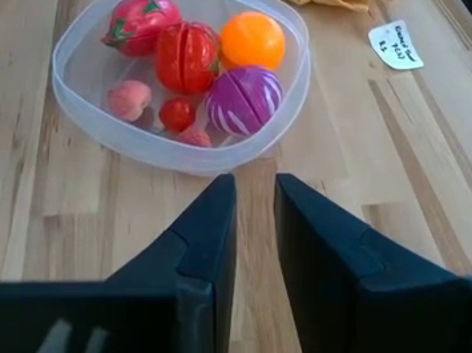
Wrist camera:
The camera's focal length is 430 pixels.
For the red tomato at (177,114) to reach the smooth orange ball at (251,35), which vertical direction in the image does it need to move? up
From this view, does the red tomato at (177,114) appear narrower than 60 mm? yes
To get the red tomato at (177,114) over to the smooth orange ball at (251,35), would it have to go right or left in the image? right
